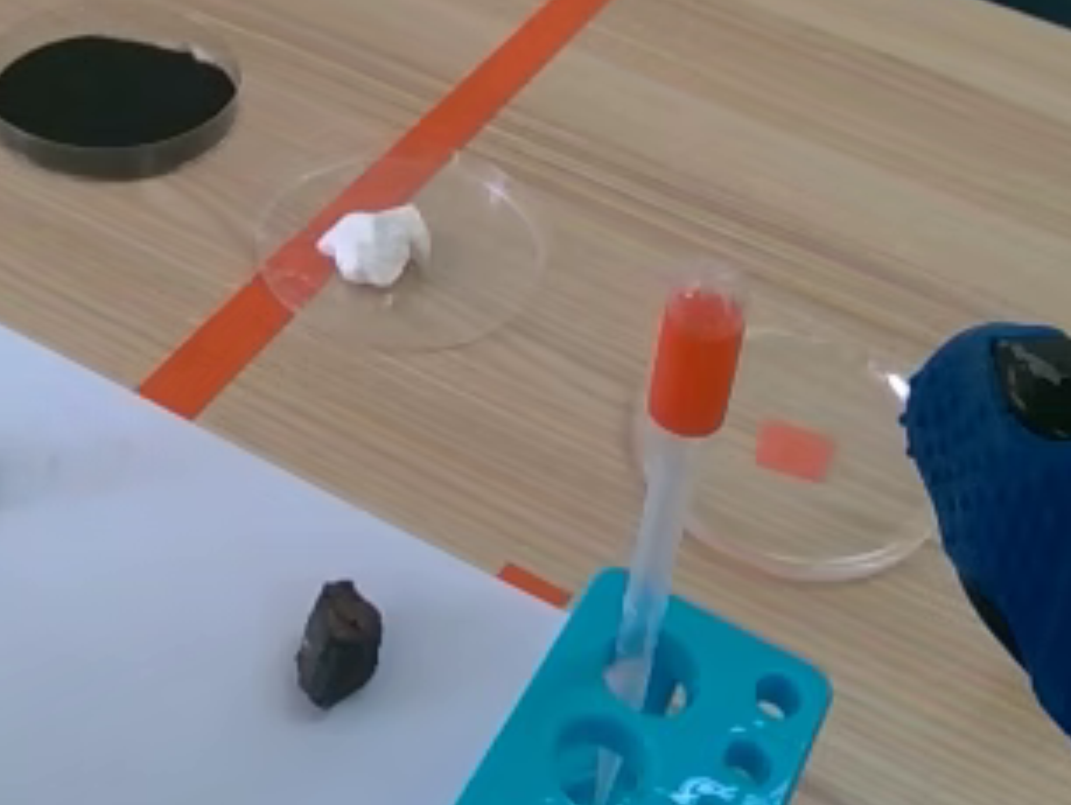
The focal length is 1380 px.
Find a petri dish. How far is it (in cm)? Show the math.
Location: (481, 274)
Edge pixels: (261, 260), (544, 247)
Span in the image = √((544 − 261)² + (260 − 247)²) = 283 px
Physical span ≈ 9.1 cm
Distance = focal length × physical span / span in the image = 1380 × 9.1 / 283 = 44.4 cm
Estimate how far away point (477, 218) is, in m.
0.457
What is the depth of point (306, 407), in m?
0.389
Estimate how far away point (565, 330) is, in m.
0.424
